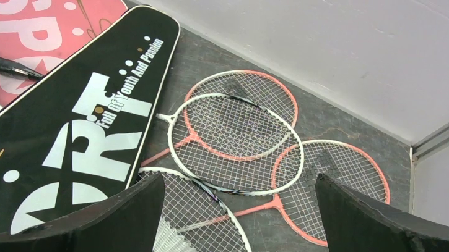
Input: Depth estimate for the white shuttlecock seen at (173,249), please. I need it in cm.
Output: 30.7
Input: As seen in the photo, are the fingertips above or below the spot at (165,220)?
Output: above
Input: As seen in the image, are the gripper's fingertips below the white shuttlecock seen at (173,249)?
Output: no
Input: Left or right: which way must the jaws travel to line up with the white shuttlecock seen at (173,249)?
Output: left
